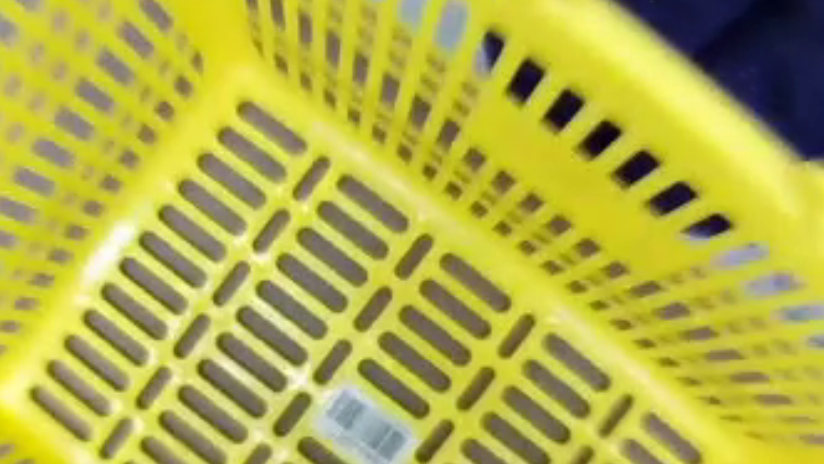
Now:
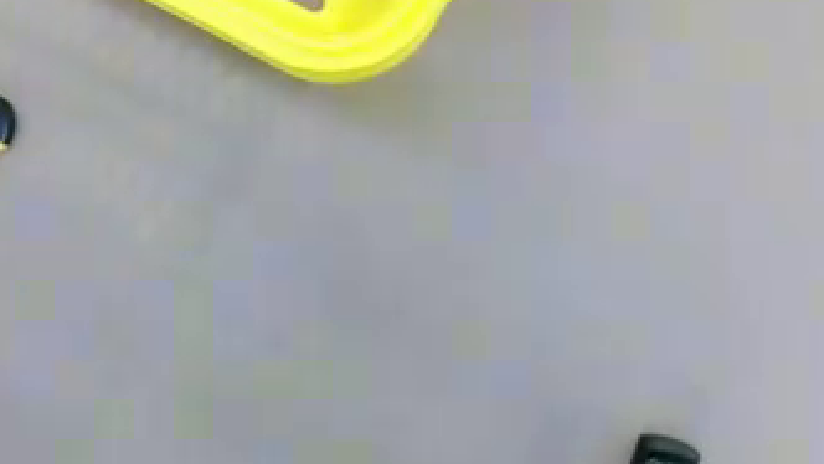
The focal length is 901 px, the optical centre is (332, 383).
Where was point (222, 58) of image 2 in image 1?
out of view
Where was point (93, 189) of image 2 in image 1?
out of view
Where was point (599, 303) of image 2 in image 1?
out of view
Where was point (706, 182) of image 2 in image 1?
out of view
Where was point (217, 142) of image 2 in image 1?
out of view
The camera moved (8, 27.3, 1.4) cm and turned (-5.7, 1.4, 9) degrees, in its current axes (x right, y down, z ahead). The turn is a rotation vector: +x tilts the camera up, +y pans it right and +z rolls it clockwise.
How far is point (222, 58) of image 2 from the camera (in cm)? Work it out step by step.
In image 1: out of view, so can't triangulate
Depth ≈ 39.0 cm
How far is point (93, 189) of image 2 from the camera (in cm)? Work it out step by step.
In image 1: out of view, so can't triangulate
Depth ≈ 40.2 cm
